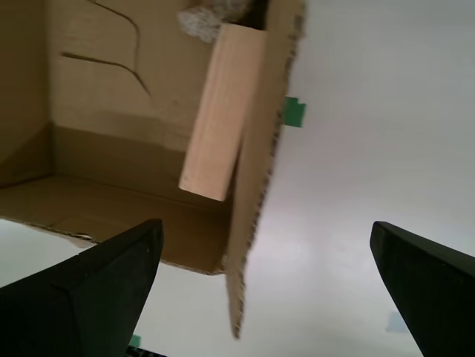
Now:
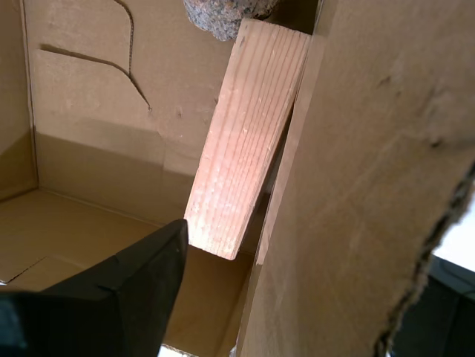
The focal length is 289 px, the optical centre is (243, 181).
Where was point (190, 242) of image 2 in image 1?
[189, 189]
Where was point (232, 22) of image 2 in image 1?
[215, 27]
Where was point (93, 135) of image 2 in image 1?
[104, 124]
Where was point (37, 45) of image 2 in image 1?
[59, 53]
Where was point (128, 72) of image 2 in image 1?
[134, 71]
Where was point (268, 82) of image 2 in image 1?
[241, 64]
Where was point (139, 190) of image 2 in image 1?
[143, 168]
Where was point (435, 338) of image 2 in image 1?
on the gripper
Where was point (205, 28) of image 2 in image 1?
[195, 34]
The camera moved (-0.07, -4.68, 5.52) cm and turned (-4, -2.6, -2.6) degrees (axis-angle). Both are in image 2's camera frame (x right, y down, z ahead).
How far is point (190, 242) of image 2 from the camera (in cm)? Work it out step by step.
Same point in image 1: (189, 189)
Lens distortion: small
Corrected for the turn = (189, 189) rotated by (4, 2.6, 2.6) degrees = (203, 167)
Parallax in y = 167 − 242 = -75 px
Pixels from centre = 167 − 181 = -14 px
Depth = (focal length × move down − pixels from centre × move ahead) / parallax = (289 × (-4.68) − (-14) × 5.52) / (-75) = (-1352.52 − (-77.28)) / (-75) = -1275.24 / (-75) = 17.0 cm
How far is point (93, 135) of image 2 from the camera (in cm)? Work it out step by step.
Same point in image 1: (104, 124)
Lens distortion: small
Corrected for the turn = (104, 124) rotated by (4, 2.6, 2.6) degrees = (121, 98)
Parallax in y = 98 − 135 = -37 px
Pixels from centre = 98 − 181 = -83 px
Depth = (focal length × move down − pixels from centre × move ahead) / parallax = (289 × (-4.68) − (-83) × 5.52) / (-37) = (-1352.52 − (-458.16)) / (-37) = -894.36 / (-37) = 24.2 cm
